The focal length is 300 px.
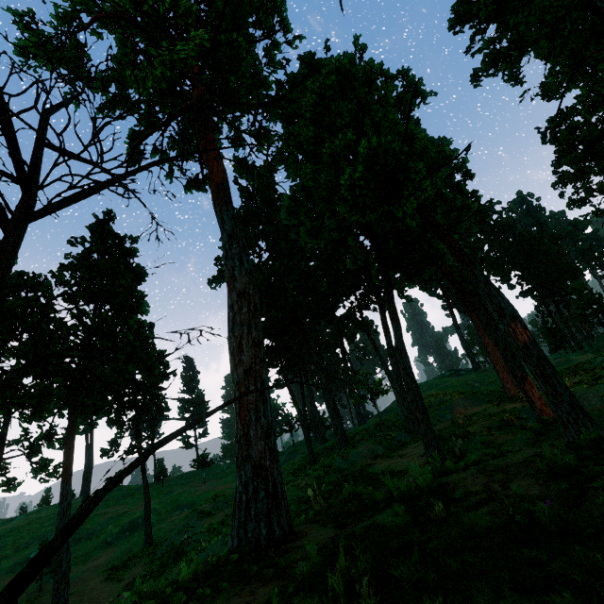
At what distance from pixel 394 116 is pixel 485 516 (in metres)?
14.4

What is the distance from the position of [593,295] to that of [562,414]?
43.5 m

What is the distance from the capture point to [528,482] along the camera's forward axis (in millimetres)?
4594

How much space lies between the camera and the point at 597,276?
6931 cm

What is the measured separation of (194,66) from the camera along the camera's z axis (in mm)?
17016

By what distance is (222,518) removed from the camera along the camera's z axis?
25.6 metres

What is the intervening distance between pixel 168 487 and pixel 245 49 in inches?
2353

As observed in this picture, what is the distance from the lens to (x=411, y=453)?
1614cm

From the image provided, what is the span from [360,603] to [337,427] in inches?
1100

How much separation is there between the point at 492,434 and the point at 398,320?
7.82 m

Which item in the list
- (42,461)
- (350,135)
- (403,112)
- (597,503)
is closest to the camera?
(597,503)

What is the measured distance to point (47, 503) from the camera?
61.3 m

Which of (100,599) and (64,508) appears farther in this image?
(100,599)

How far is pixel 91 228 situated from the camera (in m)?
28.1

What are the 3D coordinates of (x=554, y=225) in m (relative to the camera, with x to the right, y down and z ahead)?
(57.21, -17.43, 68.44)

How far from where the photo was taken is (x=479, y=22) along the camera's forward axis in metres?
18.5

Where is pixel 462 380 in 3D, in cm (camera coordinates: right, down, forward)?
(2015, 987, 3781)

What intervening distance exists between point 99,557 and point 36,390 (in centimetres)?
2240

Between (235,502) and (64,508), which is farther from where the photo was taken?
(64,508)

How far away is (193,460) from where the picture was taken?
52.1 m

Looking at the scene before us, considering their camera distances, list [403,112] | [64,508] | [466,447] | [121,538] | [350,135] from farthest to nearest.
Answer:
[121,538] → [64,508] → [403,112] → [466,447] → [350,135]

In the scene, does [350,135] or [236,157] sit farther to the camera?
[236,157]

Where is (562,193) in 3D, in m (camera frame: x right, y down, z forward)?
(36.54, -15.18, 42.44)
